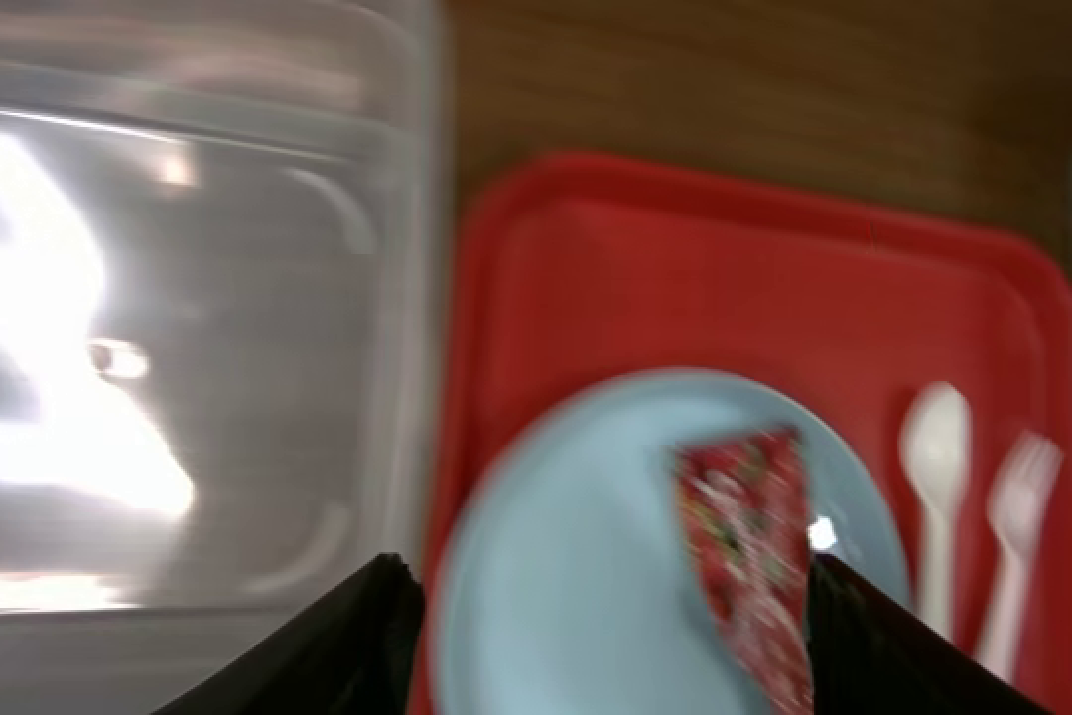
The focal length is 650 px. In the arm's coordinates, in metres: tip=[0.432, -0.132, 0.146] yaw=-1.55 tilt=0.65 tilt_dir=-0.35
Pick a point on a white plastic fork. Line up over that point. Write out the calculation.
White plastic fork: pixel (1033, 463)
Spot straight below the gripper: (501, 507)
Gap right in the image ≈ 0.250 m
Gap up in the image ≈ 0.018 m
Image right, in the arm's axes = (cos(yaw), sin(yaw)) = (cos(-1.55), sin(-1.55)) = (0.021, -1.000)
Image up, in the arm's axes = (-sin(yaw), cos(yaw)) = (1.000, 0.021)
Move = gap right · image right + gap up · image up = 0.250 · (0.021, -1.000) + 0.018 · (1.000, 0.021) = (0.023, -0.250) m
Target = tip + move = (0.432, -0.132) + (0.023, -0.250) = (0.455, -0.382) m
Distance to move = √(0.023² + (-0.250)²) = 0.251 m
Lined up to begin with (within 0.02 m)? 0.251 ≥ 0.02, so no
